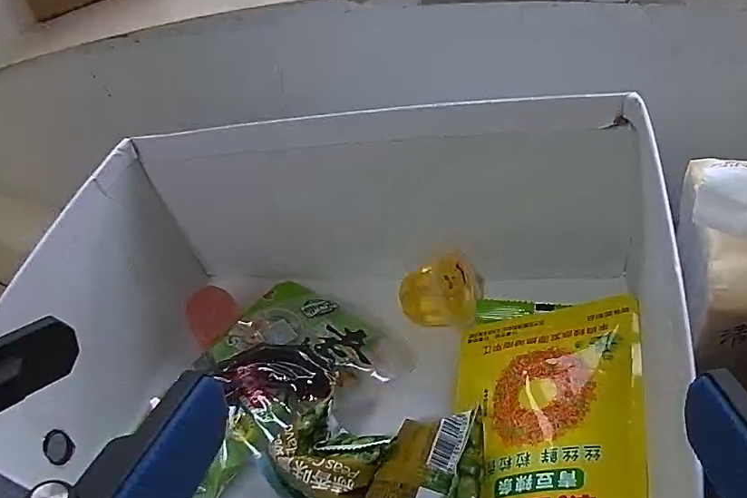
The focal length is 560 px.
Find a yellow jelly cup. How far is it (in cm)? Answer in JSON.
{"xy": [441, 288], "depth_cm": 29.6}
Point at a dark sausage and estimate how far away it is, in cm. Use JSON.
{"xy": [307, 361], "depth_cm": 26.7}
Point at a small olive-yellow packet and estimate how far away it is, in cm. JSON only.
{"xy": [425, 479], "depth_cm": 19.8}
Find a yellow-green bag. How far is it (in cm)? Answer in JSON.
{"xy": [552, 424], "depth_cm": 20.9}
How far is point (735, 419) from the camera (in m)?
0.09
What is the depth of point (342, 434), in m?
0.23
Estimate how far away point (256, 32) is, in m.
0.41
